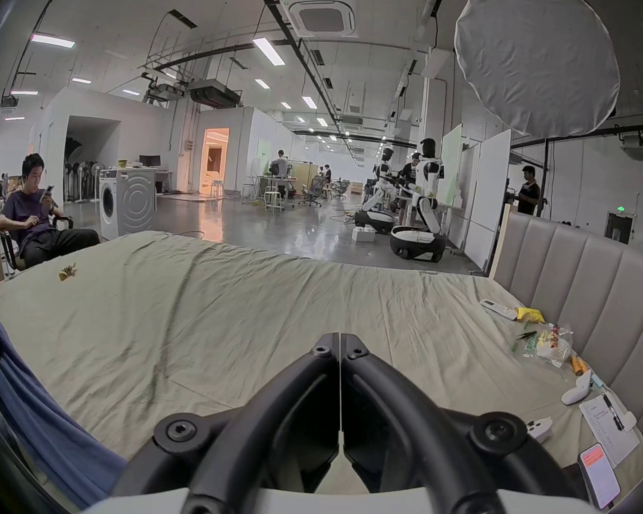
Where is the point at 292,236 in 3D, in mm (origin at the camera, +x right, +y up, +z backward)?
(-439, 306, -3498)

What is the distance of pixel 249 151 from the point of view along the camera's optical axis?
6369mm

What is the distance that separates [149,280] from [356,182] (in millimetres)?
6605

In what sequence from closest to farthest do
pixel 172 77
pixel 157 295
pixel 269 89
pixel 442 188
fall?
pixel 157 295, pixel 442 188, pixel 172 77, pixel 269 89

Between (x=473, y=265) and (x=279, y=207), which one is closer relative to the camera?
(x=473, y=265)

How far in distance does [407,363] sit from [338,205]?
6329 mm

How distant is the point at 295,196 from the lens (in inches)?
261.86

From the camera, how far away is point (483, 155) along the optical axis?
2.45m

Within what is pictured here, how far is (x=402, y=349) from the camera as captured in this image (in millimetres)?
488

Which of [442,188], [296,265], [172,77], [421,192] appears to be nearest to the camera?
[296,265]

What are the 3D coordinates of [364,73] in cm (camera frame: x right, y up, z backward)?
(120.1, 560.3, -543.8)

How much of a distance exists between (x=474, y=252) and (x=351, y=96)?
6.69 metres

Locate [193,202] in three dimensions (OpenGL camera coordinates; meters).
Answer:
(-3.466, 1.398, -5.520)

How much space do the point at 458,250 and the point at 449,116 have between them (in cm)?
404.0

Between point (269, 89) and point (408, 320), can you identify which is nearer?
point (408, 320)

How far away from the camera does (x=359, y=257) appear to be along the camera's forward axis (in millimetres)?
2732

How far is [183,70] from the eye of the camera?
4.68 meters

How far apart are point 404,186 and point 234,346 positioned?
264.0 centimetres

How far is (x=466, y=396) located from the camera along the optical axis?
337 millimetres

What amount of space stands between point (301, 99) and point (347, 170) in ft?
9.74

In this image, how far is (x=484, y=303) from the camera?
0.68 metres

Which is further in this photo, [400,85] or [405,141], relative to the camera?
[405,141]

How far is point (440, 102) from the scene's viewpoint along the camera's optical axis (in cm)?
454.7
